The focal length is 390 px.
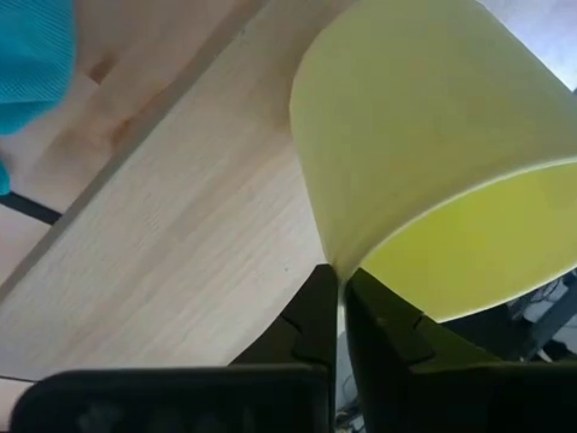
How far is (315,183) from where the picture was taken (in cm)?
12.1

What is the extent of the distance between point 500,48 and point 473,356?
87 mm

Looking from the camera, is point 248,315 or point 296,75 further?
point 248,315

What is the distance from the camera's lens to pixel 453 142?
8.9 cm

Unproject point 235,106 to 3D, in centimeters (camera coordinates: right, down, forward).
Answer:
(-2.1, -4.3, 15.4)

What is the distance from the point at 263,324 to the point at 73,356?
9.7 centimetres

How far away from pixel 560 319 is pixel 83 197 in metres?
3.106

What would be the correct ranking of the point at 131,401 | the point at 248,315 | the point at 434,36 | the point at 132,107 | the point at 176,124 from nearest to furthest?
the point at 131,401
the point at 434,36
the point at 176,124
the point at 248,315
the point at 132,107

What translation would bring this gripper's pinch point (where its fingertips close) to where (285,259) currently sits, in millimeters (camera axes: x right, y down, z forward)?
(-18, 5, 104)

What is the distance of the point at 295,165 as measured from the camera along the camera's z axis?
0.182 meters

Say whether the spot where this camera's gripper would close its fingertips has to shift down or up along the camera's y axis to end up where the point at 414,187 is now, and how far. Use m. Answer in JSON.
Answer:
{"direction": "up", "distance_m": 0.025}

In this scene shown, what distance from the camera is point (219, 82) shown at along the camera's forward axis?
0.479 ft

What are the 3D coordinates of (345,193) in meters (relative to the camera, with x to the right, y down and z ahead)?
(0.015, -0.006, 0.104)

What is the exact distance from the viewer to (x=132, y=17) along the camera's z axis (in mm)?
249

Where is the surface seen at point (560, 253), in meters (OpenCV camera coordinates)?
(0.095, 0.013, 0.130)

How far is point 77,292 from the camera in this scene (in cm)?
16.6

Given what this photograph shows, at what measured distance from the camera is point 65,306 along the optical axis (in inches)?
6.56

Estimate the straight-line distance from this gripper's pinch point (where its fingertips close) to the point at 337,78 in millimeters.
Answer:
62

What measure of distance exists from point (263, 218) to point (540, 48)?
0.621 feet

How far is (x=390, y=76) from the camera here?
4.24 inches

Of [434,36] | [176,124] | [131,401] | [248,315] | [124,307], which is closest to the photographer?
[131,401]

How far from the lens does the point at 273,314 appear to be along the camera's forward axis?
0.233 metres

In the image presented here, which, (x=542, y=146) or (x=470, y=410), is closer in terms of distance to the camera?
(x=470, y=410)

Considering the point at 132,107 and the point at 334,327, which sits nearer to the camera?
the point at 334,327

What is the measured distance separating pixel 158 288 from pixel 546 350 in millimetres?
3198

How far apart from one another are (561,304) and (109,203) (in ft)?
10.270

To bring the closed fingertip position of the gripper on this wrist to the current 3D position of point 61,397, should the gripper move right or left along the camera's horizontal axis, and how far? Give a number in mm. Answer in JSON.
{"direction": "left", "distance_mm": 37}
